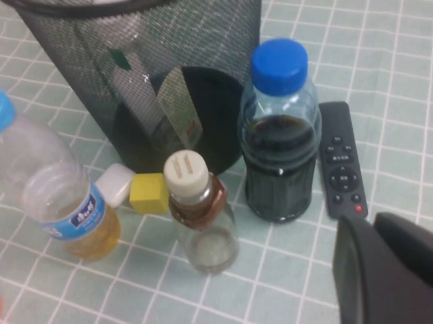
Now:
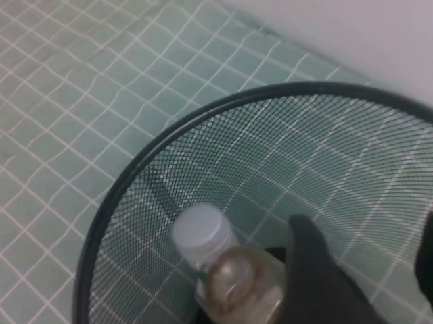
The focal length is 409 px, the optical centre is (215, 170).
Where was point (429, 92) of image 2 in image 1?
out of view
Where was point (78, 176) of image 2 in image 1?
out of view
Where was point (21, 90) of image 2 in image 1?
out of view
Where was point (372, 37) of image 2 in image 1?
out of view
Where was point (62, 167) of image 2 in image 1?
out of view
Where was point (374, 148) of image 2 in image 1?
out of view
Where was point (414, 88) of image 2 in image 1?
out of view
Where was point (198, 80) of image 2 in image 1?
out of view
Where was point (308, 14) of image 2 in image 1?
out of view
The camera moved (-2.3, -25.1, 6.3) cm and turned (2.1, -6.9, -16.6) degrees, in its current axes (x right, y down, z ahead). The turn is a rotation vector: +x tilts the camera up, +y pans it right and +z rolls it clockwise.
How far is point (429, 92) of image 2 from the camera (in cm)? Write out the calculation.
Match in image 1: out of view, so can't triangulate
Depth by eye: about 47.0 cm
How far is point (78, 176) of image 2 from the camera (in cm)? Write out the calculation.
Match in image 1: out of view, so can't triangulate
Depth by eye: about 55.0 cm
